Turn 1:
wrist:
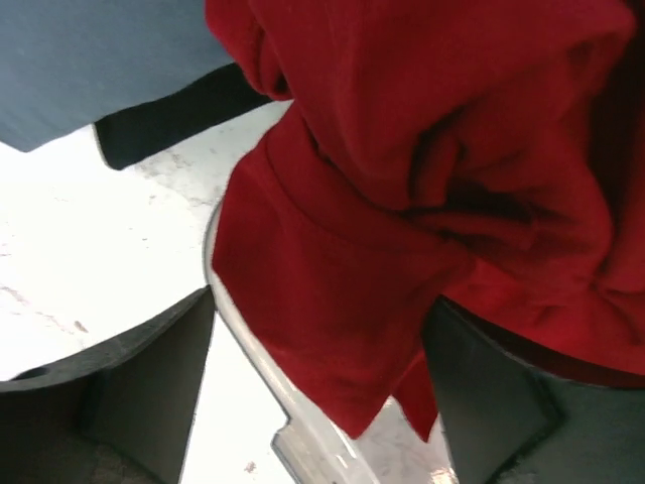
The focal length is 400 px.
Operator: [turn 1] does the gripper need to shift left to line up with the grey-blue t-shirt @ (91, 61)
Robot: Yes.
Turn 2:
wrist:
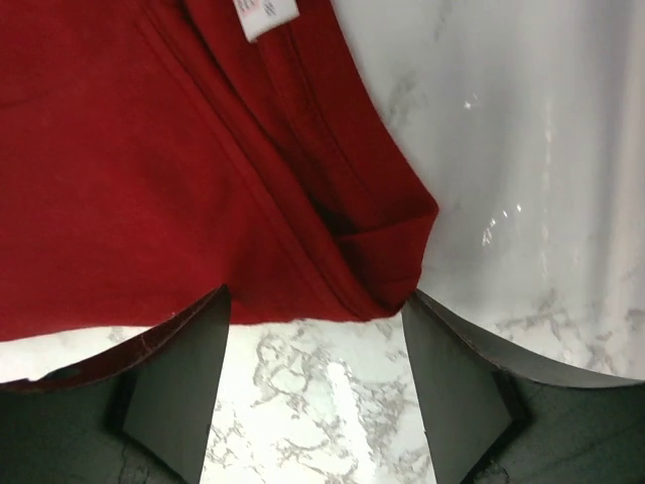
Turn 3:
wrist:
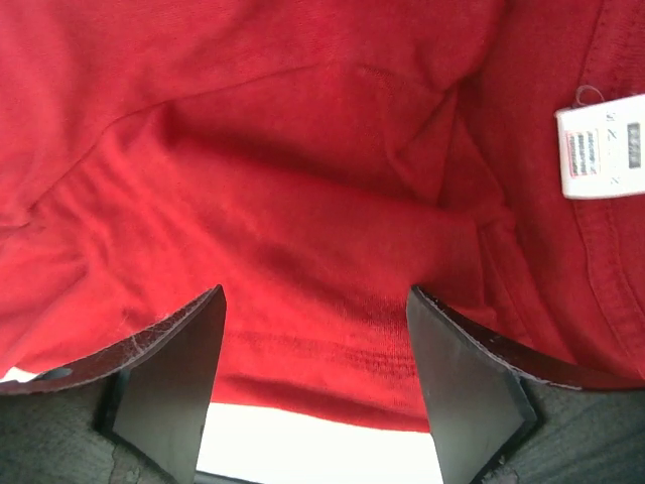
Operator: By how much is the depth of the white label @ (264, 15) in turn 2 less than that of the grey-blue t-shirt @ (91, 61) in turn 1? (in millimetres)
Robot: 51 millimeters.
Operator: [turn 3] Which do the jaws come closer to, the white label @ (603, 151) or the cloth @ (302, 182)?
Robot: The cloth.
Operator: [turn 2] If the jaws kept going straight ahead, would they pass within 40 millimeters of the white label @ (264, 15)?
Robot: No.
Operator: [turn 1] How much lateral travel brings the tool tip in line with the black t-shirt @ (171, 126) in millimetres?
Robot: Left 79 millimeters.
